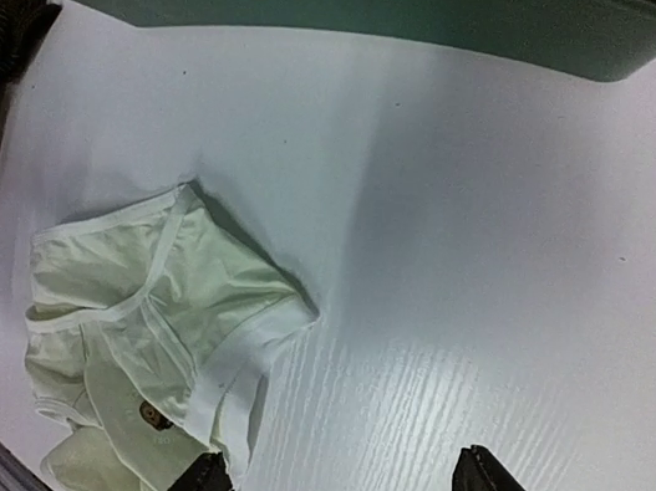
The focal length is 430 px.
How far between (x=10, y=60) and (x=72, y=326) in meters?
0.210

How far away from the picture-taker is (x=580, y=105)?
0.522 feet

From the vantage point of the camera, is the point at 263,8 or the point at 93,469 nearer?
the point at 263,8

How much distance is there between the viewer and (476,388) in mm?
178

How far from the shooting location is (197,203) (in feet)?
0.700

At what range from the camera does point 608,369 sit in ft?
0.522

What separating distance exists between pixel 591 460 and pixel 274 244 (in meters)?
0.190

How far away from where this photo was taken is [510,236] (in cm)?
17.2

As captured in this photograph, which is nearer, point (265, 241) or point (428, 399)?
point (428, 399)

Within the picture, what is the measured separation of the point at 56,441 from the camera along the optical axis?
0.888 ft

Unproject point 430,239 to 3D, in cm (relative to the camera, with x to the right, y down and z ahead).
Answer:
(4.4, -0.3, 18.2)

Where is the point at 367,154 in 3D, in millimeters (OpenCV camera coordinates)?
(18, -41, 189)

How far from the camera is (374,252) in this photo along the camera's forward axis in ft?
0.623

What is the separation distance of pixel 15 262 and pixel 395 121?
295 millimetres

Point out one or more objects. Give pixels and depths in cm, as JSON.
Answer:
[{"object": "underwear", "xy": [156, 346], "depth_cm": 21.2}]

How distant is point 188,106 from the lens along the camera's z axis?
21.7 cm

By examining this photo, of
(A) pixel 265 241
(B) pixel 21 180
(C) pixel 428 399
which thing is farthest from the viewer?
(B) pixel 21 180

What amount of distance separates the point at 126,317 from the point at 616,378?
0.846 feet
